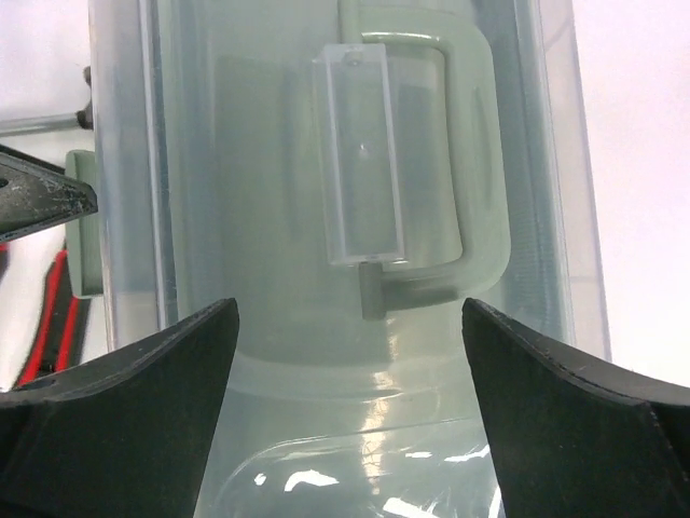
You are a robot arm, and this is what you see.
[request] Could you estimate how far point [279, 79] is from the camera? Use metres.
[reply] 0.170
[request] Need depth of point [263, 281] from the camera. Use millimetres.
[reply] 166
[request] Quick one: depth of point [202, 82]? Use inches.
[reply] 6.6
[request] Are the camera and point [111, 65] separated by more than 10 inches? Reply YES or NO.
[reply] NO
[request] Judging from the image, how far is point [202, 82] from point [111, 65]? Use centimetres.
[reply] 3.1
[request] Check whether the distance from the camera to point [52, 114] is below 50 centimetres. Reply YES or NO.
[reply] YES
